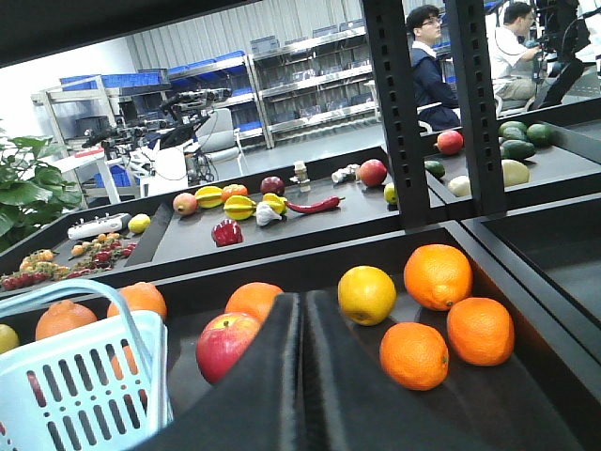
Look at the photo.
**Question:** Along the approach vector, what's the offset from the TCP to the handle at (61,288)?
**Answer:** 0.206 meters

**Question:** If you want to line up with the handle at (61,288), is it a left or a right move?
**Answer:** Left

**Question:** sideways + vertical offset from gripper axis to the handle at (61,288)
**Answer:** 0.174 meters left, then 0.107 meters down

